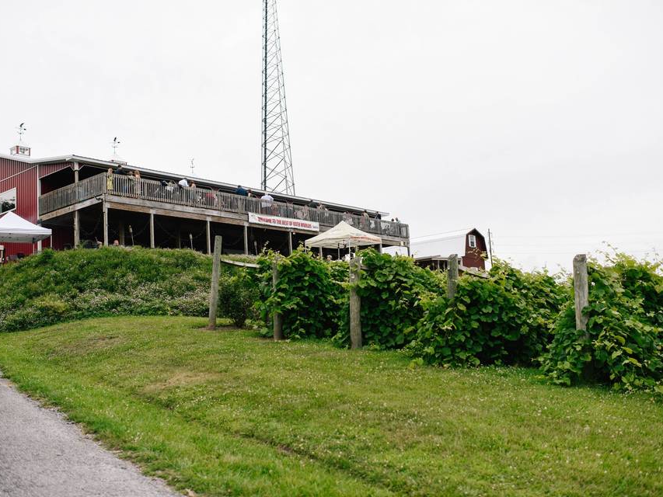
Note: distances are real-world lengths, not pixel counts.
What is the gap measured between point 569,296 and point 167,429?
21.4ft

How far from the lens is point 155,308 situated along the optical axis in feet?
56.5

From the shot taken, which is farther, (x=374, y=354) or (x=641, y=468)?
(x=374, y=354)

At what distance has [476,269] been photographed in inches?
379

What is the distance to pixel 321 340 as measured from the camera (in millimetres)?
11109

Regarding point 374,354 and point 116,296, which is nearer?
point 374,354

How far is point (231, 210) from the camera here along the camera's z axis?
27397 millimetres

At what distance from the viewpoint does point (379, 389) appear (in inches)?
277

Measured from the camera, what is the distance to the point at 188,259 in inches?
857

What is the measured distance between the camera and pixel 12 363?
10.5 metres

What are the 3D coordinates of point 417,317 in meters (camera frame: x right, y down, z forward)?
(1.53, 1.22, 10.27)

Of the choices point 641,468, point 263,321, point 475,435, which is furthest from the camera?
point 263,321

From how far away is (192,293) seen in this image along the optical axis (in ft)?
61.9

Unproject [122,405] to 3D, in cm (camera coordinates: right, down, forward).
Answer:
(-258, 194, 713)

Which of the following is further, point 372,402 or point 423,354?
point 423,354

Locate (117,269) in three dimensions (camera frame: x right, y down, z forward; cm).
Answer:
(-736, 71, 1989)

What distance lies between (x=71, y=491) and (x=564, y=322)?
20.8 feet

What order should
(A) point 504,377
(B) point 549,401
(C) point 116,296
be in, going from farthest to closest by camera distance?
(C) point 116,296 → (A) point 504,377 → (B) point 549,401

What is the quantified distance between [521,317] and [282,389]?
13.2 feet

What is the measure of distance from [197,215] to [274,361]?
1841 centimetres

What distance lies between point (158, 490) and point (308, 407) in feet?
7.11

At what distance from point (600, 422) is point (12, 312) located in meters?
16.5

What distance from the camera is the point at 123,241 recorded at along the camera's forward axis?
2676cm
